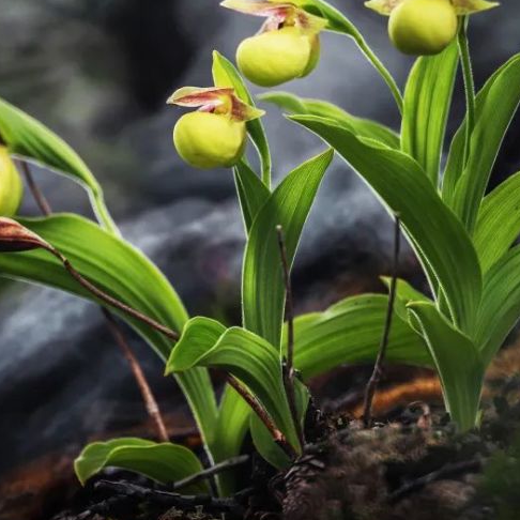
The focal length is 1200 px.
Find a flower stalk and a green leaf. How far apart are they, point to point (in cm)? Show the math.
Flower stalk: at (291, 339), depth ≈ 50.9 cm
Green leaf: at (105, 275), depth ≈ 55.6 cm
Difference across the image ≈ 8.6 cm
Depth difference = 55.6 - 50.9 = 4.7 cm
Distance = sqrt(difference across the image^2 + depth difference^2) = sqrt(8.6^2 + 4.7^2) = 9.8 cm
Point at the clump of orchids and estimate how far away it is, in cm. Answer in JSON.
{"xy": [280, 212], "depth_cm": 53.7}
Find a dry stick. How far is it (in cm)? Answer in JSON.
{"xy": [110, 325], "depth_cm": 58.7}
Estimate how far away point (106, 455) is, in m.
0.558
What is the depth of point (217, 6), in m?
0.692
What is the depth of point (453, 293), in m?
0.521
